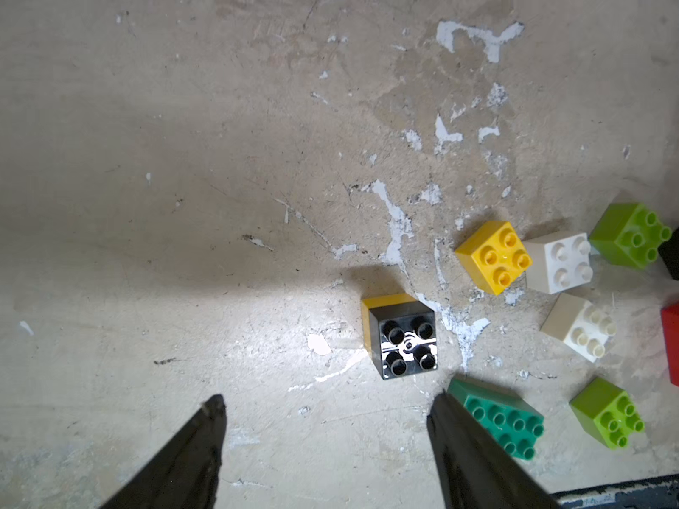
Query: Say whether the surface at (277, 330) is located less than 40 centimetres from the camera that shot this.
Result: Yes.
